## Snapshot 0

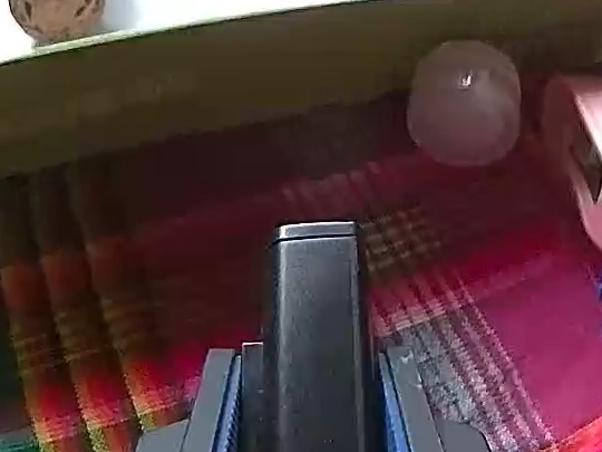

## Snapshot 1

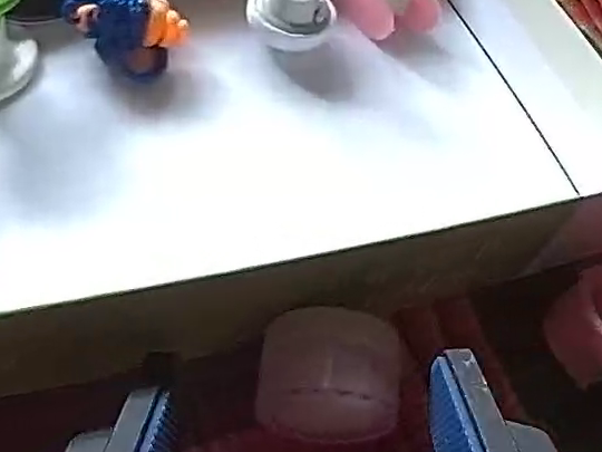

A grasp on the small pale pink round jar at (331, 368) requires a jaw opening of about 2.6 centimeters.
